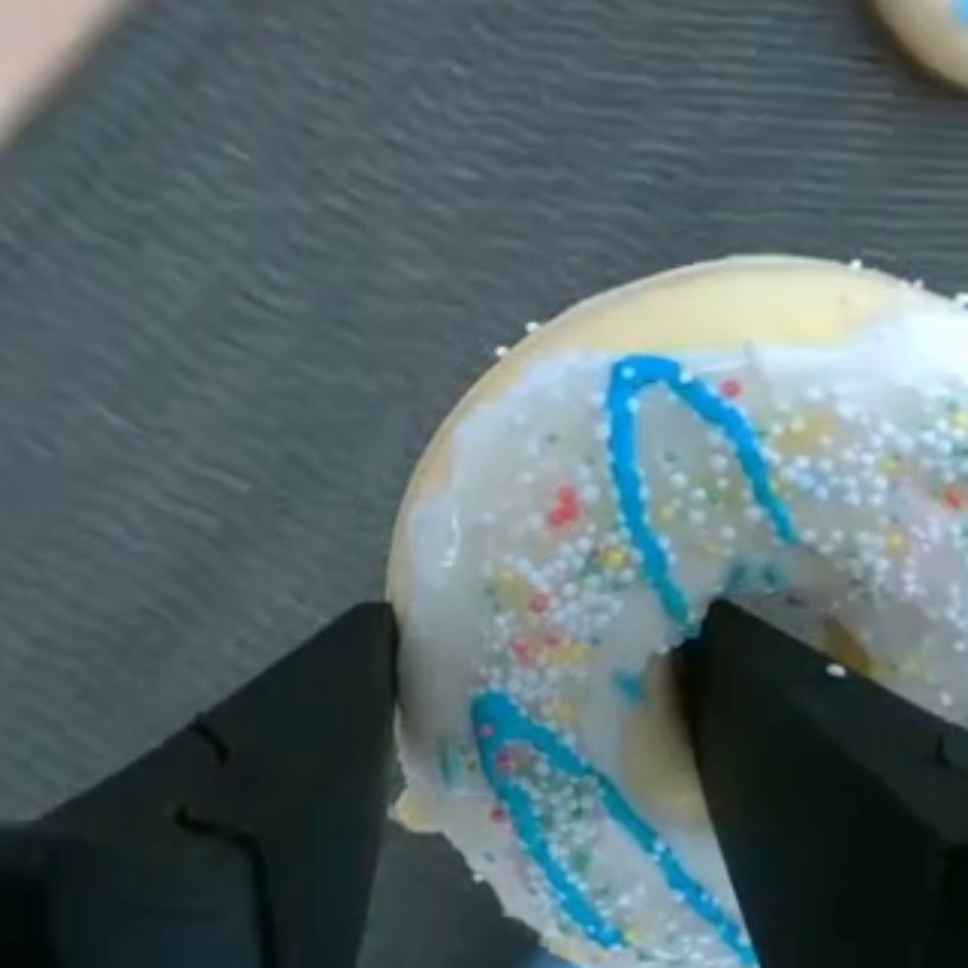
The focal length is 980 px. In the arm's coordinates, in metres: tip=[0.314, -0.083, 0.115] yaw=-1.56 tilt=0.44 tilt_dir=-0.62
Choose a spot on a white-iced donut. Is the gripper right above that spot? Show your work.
White-iced donut: at (812, 607)
Going straight down, the gripper lands at: (549, 652)
Error right in the image ≈ 0.019 m
Error up in the image ≈ 0.007 m
Image right, in the arm's axes = (cos(yaw), sin(yaw)) = (cos(-1.56), sin(-1.56)) = (0.011, -1.000)
Image up, in the arm's axes = (-sin(yaw), cos(yaw)) = (1.000, 0.011)
Move = error right × image right + error up × image up = 0.019 × (0.011, -1.000) + 0.007 × (1.000, 0.011) = (0.007, -0.019) m
Goal = tip + move = (0.314, -0.083) + (0.007, -0.019) = (0.321, -0.102) m
Length of the move = √(0.007² + (-0.019)²) = 0.02025 m
Lined up (within 0.02 m)? 0.02025 ≥ 0.02, so no
